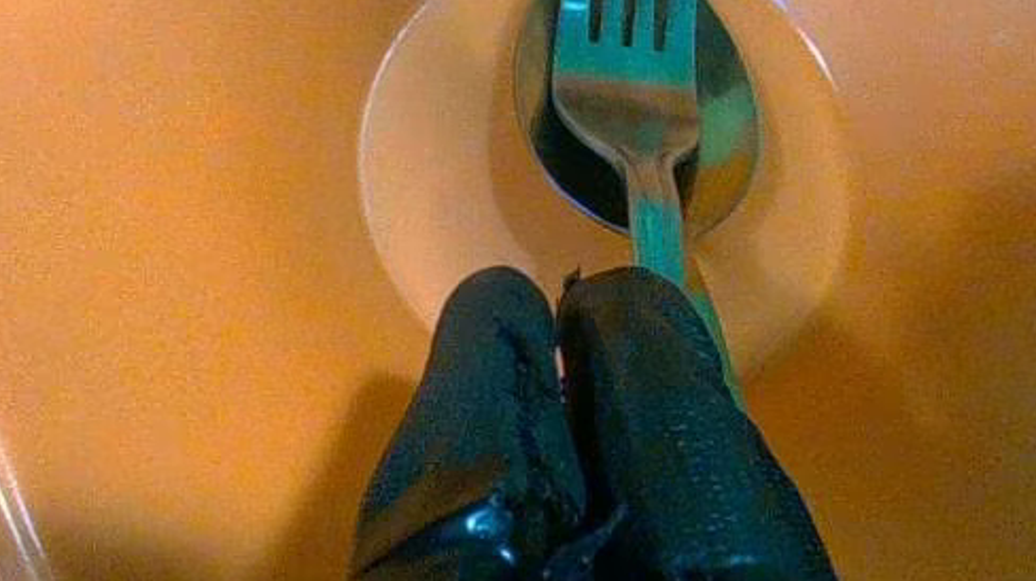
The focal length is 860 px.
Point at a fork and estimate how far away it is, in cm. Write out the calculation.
Position in the image: (623, 81)
Opposite edges: (553, 57), (695, 60)
Apparent size = √((695 − 553)² + (60 − 57)²) = 142 px
Actual size ≈ 2.5 cm
Depth = focal length × actual size / apparent size = 860 × 2.5 / 142 = 15.1 cm
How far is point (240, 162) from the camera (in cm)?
12.6
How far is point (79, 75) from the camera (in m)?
0.107
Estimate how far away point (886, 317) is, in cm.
15.4
